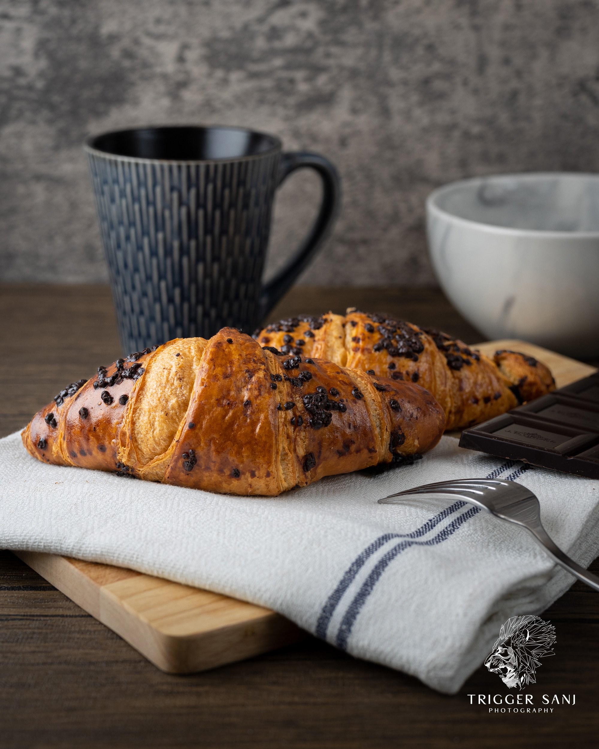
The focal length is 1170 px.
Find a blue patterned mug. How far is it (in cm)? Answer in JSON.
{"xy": [195, 227], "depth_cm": 59.0}
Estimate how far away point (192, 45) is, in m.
0.723
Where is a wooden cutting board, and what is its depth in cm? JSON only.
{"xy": [192, 610], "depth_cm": 39.6}
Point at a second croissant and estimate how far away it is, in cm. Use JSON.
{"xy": [415, 362], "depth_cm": 51.3}
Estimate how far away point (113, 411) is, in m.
0.455
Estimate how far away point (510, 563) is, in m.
0.407
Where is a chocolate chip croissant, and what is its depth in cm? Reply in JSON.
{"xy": [232, 418], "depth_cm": 44.1}
